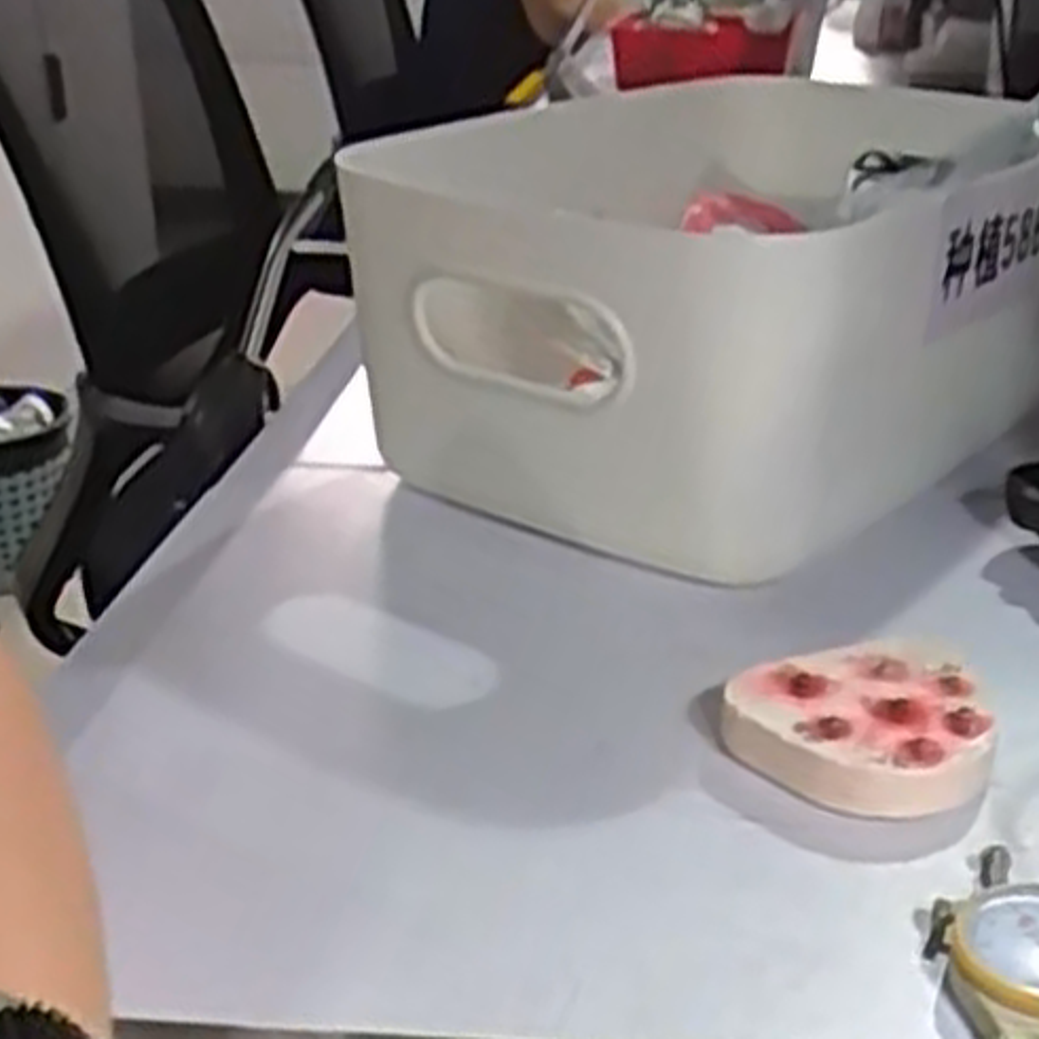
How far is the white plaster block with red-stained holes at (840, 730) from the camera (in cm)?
38.9
